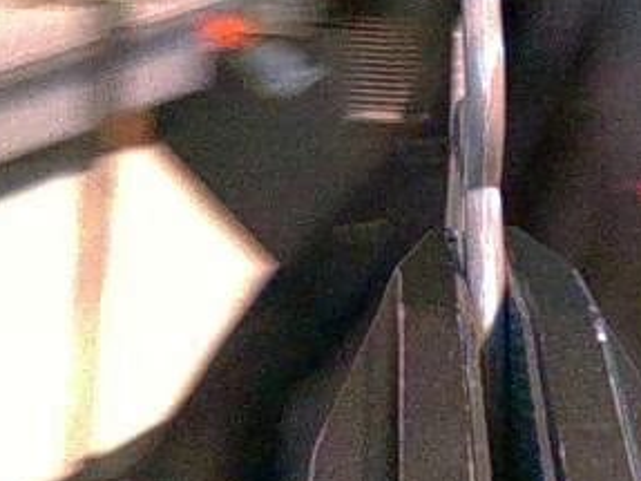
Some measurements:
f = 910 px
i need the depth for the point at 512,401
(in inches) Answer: 3.2
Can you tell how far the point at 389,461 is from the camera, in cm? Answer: 7.5
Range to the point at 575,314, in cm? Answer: 8.3
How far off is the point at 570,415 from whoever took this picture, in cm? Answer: 7.4
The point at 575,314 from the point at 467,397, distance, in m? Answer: 0.014
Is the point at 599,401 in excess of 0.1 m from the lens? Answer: No
